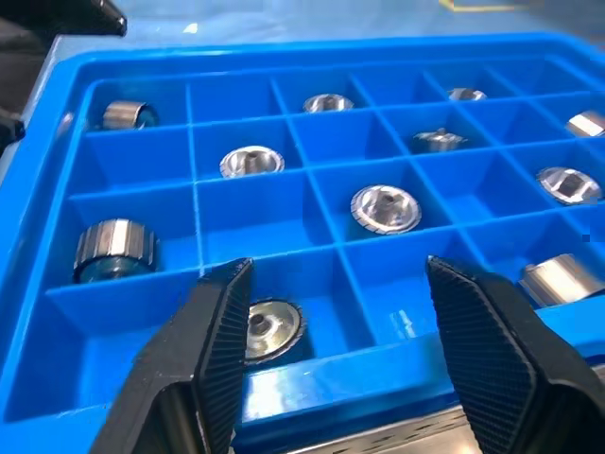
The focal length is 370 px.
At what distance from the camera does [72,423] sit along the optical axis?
0.08 meters

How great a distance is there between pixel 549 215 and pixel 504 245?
23 mm

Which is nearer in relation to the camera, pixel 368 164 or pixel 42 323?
pixel 42 323

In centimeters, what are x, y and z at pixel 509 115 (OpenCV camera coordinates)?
(13.8, -7.2, 24.3)

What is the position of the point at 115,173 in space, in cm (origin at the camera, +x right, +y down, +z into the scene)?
(-9.8, -2.8, 20.1)

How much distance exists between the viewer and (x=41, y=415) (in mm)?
104

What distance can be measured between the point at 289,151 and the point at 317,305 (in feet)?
0.29

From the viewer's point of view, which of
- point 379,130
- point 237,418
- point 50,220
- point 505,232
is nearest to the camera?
point 237,418

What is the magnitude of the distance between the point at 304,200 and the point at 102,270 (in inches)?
3.85

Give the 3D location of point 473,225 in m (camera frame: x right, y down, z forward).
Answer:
(0.077, 0.000, 0.164)

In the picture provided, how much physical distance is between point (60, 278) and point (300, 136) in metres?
0.14

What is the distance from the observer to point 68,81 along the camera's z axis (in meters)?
0.19

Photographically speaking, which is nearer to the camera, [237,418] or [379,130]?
[237,418]

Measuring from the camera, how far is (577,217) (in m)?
0.17

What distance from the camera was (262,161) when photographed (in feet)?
0.67

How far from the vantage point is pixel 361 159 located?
0.781 ft

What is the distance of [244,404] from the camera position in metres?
0.09

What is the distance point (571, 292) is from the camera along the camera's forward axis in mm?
144

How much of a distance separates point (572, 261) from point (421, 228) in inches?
2.49

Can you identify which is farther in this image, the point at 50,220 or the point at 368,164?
the point at 368,164

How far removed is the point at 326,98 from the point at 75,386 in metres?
0.20

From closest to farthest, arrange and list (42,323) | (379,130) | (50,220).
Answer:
1. (42,323)
2. (50,220)
3. (379,130)

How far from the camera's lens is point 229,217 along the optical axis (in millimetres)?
189
